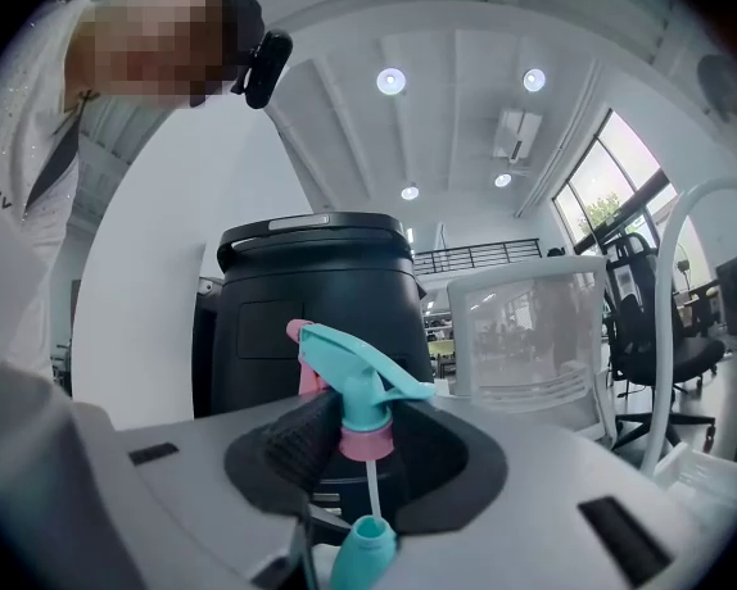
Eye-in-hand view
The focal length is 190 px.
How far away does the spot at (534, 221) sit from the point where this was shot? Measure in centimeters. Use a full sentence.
Along the camera's viewing axis, the spot at (534, 221) is 473.0 cm out.
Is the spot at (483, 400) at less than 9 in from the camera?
Nope
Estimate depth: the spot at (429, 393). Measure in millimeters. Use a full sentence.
Seen from the camera, the spot at (429, 393) lies at a depth of 83 mm.
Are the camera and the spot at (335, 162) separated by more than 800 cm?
Nope
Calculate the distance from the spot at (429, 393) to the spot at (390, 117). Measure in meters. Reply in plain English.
Straight-line distance, the spot at (429, 393) to the spot at (390, 117): 5.170 m.
